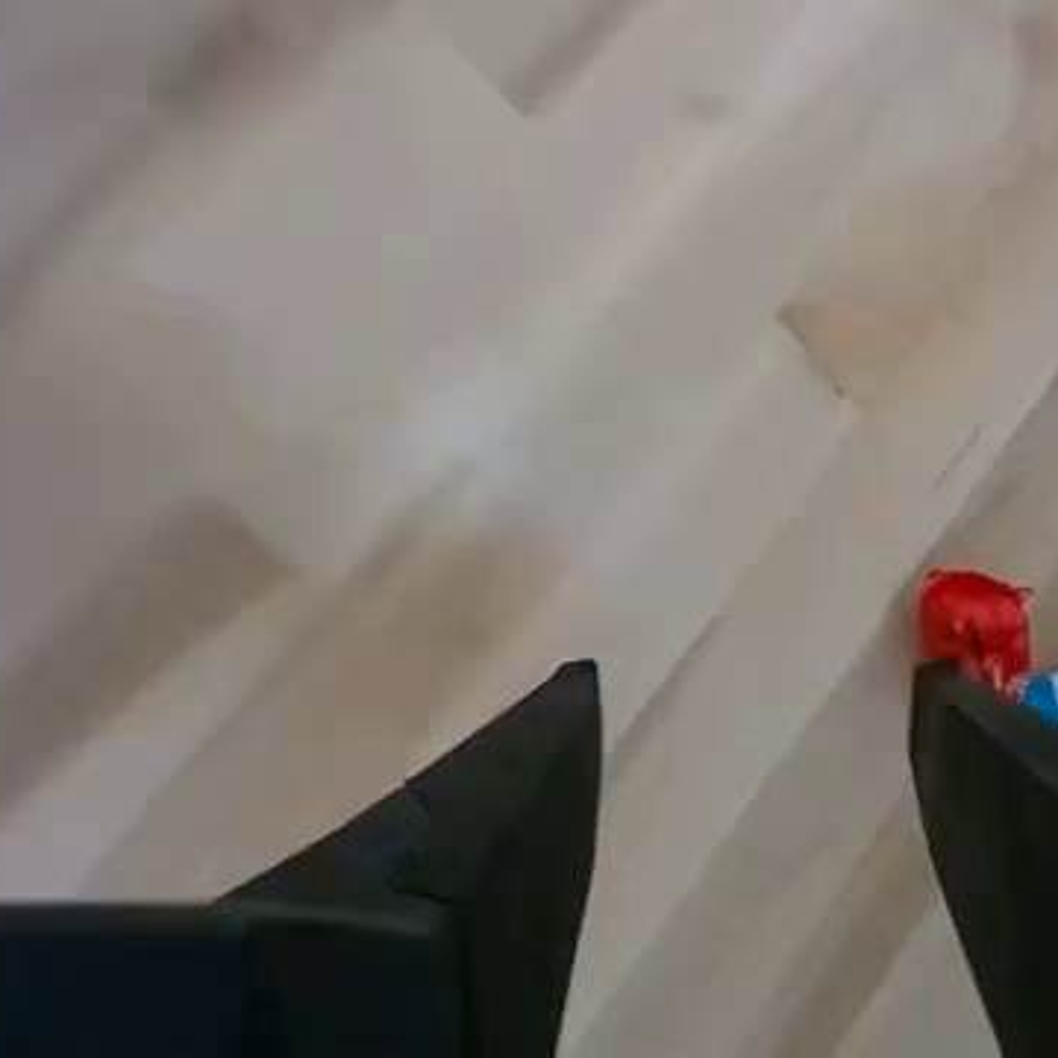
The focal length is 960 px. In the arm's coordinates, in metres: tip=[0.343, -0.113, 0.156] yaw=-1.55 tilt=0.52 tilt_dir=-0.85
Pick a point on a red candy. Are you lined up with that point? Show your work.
Red candy: pixel (974, 606)
Spot straight below the gripper: (473, 598)
Gap right in the picture ≈ 0.148 m
Gap up in the picture ≈ -0.006 m
Picture right, in the arm's axes = (cos(yaw), sin(yaw)) = (cos(-1.55), sin(-1.55)) = (0.021, -1.000)
Picture up, in the arm's axes = (-sin(yaw), cos(yaw)) = (1.000, 0.021)
Move = gap right × picture right + gap up × picture up = 0.148 × (0.021, -1.000) + (-0.006) × (1.000, 0.021) = (-0.003, -0.148) m
New position = tip + move = (0.343, -0.113) + (-0.003, -0.148) = (0.340, -0.261) m
Distance to move = √((-0.003)² + (-0.148)²) = 0.148 m
Lined up (within 0.02 m)? 0.148 ≥ 0.02, so no
